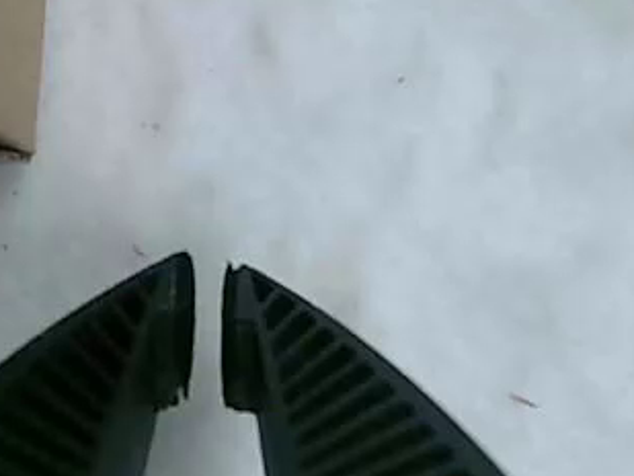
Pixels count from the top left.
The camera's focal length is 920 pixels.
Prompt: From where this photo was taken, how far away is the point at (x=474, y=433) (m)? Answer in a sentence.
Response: That's 0.157 meters.

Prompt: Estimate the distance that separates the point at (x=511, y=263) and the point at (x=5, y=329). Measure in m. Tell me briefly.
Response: ~0.085 meters

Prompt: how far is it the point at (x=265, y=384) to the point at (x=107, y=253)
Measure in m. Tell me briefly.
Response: Looks like 0.052 meters.

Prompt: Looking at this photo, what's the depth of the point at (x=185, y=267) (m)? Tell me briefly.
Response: Around 0.137 meters.

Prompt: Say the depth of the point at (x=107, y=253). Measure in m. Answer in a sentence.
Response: That's 0.154 meters.

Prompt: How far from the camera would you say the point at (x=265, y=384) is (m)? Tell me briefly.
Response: Around 0.114 meters.

